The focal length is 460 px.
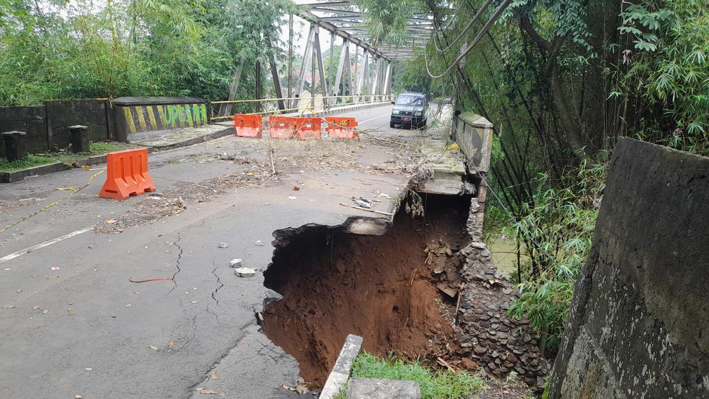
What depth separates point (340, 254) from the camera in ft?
25.6

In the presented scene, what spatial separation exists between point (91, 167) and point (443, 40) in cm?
926

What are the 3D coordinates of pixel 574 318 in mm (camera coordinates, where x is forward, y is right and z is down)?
(3664, 1743, 944)

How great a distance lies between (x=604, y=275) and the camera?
3.29 meters

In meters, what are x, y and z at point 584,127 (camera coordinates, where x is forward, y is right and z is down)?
(8.70, 4.33, -1.34)

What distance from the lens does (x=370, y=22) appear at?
13797 mm

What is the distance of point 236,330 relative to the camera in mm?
4051

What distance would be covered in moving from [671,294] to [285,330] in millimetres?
4197

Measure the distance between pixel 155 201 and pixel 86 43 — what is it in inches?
305

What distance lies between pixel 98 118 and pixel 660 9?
1280 cm

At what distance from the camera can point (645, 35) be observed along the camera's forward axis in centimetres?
633

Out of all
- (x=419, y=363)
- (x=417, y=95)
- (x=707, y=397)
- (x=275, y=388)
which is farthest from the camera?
(x=417, y=95)

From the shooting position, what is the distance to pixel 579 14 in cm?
754

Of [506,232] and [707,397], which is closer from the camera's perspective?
[707,397]

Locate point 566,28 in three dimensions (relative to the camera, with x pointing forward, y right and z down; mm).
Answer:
(7543, 3452, -2795)

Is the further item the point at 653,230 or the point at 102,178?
the point at 102,178

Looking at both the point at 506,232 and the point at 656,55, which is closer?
the point at 656,55

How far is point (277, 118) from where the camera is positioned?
15617mm

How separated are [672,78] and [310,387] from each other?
230 inches

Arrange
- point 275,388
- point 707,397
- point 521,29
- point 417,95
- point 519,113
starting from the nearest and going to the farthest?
1. point 707,397
2. point 275,388
3. point 521,29
4. point 519,113
5. point 417,95

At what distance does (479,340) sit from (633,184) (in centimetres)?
358

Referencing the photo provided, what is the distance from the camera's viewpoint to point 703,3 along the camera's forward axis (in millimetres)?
6250

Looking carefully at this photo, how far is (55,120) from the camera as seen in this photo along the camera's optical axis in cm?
1096
